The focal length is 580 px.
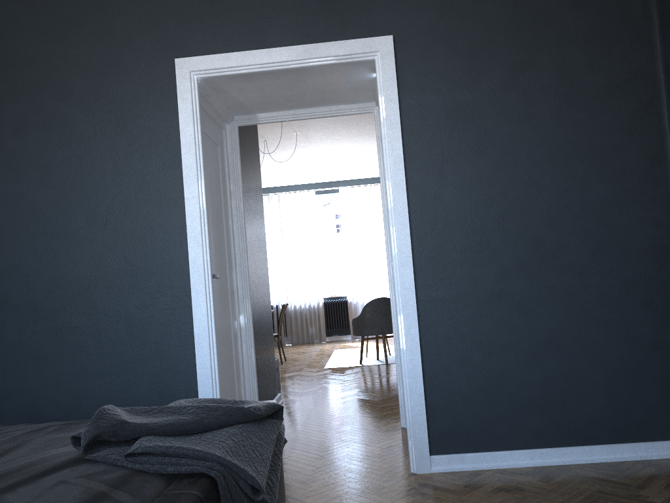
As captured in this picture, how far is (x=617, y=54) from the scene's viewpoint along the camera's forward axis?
3002mm

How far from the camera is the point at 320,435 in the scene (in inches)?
153

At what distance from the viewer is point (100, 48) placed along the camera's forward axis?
3189mm

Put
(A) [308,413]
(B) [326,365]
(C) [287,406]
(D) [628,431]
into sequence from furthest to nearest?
(B) [326,365] > (C) [287,406] > (A) [308,413] > (D) [628,431]

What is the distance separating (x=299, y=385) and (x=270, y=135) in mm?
3303

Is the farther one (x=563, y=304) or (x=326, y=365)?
(x=326, y=365)

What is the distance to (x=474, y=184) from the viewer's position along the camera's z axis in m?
3.03

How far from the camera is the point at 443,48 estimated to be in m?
3.06

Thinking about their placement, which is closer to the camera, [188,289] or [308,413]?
[188,289]

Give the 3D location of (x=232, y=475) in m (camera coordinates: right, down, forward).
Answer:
(-0.25, 0.52, 1.41)

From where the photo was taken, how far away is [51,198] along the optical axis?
3172 mm

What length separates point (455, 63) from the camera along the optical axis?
120 inches

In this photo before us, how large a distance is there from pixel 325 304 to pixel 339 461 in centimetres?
733

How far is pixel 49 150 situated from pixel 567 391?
3.04m

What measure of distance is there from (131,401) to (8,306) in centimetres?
86

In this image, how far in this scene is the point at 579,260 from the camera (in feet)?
9.76

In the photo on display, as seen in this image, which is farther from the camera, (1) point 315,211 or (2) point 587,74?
(1) point 315,211

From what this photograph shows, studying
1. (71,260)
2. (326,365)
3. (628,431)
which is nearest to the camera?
(628,431)

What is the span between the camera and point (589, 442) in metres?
2.93

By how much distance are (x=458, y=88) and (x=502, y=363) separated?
4.75ft

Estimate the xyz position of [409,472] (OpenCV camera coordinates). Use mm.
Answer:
(382, 1089, 2988)

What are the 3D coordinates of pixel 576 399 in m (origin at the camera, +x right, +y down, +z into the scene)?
(1.23, 0.71, 2.95)

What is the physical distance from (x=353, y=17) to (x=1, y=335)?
2567 millimetres
